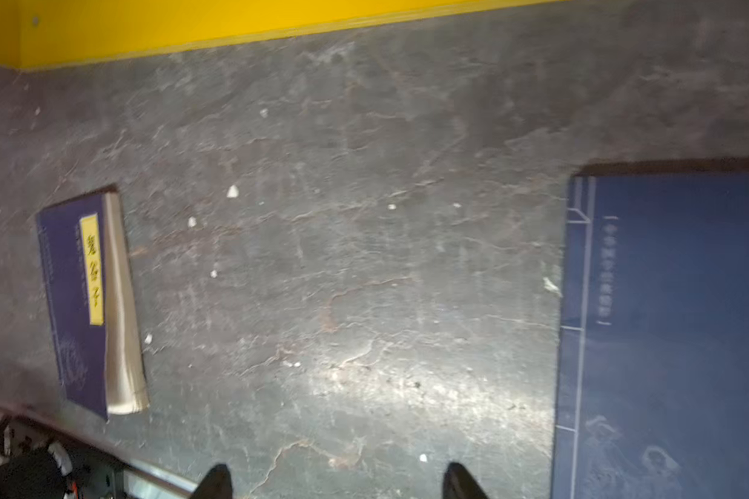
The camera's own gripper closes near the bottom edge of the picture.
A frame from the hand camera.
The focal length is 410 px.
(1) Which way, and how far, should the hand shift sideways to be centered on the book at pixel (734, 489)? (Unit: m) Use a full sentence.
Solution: The horizontal offset in the image from the tool tip to the book at pixel (734, 489) is 0.180 metres right.
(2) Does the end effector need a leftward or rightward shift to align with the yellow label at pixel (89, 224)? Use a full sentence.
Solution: The lateral correction needed for the yellow label at pixel (89, 224) is to the left.
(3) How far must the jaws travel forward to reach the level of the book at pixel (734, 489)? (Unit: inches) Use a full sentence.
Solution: Looking down the gripper's axis, the fingertips are behind the book at pixel (734, 489) by 2.1 inches.
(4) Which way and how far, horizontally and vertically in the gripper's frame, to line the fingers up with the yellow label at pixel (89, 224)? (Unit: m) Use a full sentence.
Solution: To center the yellow label at pixel (89, 224) on the tool axis, the gripper moves 0.213 metres left and 0.052 metres down.
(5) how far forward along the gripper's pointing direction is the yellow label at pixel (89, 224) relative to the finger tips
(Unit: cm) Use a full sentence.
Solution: Measured along the approach axis, the fingertips are short of the yellow label at pixel (89, 224) by 28.1 centimetres.
